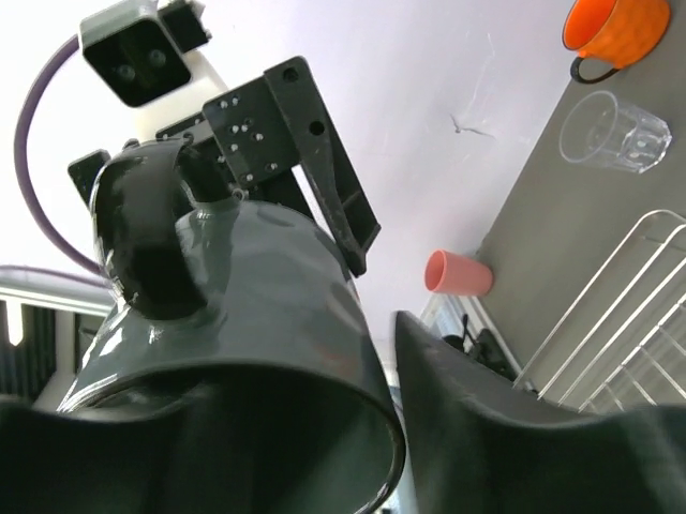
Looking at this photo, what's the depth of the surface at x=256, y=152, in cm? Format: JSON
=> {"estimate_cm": 22.6}
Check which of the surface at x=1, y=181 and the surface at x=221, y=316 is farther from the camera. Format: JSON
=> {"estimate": "surface at x=1, y=181"}
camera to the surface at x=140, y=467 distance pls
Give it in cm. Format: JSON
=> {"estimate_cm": 5.3}
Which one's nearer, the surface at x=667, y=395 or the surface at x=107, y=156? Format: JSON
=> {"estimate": "surface at x=107, y=156"}
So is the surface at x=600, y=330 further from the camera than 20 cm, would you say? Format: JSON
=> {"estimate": true}
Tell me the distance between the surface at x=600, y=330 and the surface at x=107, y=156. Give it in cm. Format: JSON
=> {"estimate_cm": 55.2}
